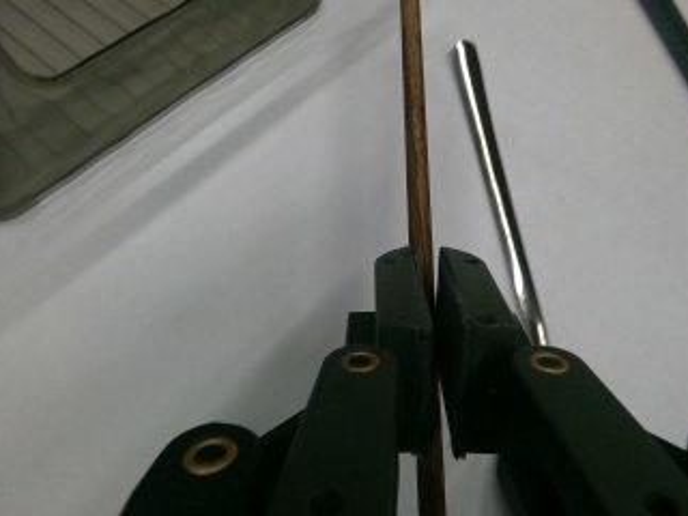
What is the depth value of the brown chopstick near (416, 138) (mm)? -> 119 millimetres.
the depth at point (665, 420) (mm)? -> 121 millimetres.
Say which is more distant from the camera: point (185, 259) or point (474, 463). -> Point (185, 259).
